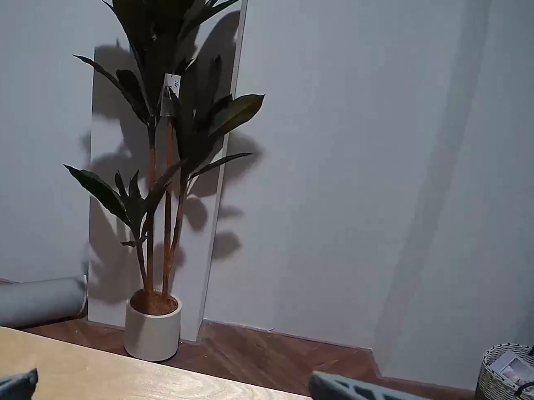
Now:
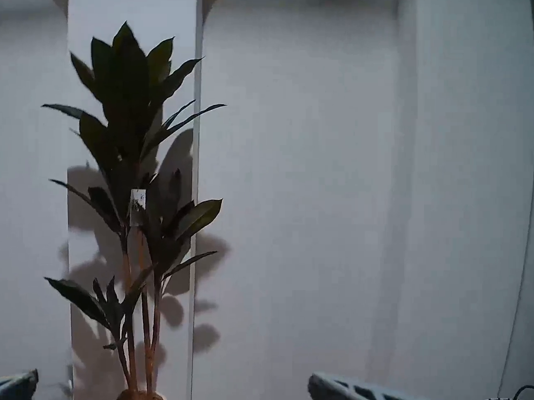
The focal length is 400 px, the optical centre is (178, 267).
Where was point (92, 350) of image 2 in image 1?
[110, 247]
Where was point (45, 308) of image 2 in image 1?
[64, 197]
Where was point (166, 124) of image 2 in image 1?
[210, 3]
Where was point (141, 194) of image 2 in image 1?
[176, 80]
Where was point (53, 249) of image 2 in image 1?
[75, 137]
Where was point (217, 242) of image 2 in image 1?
[251, 144]
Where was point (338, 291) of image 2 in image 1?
[371, 212]
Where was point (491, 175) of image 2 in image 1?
out of view
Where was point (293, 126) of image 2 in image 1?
[351, 23]
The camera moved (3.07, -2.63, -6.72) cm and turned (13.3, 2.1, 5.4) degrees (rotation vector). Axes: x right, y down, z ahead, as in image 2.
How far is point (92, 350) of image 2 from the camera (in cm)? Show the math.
Same point in image 1: (110, 247)
Lens distortion: small
Without the rotation = (110, 247) rotated by (-13.3, -2.1, -5.4) degrees = (96, 348)
Shift in x = 96 - 92 = 4 px, too small to triangulate
Depth ≈ 167.3 cm
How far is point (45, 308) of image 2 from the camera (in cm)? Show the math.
Same point in image 1: (64, 197)
Lens distortion: small
Without the rotation = (64, 197) rotated by (-13.3, -2.1, -5.4) degrees = (47, 302)
Shift in y = 302 - 308 = -6 px, too small to triangulate
Depth ≈ 187.1 cm
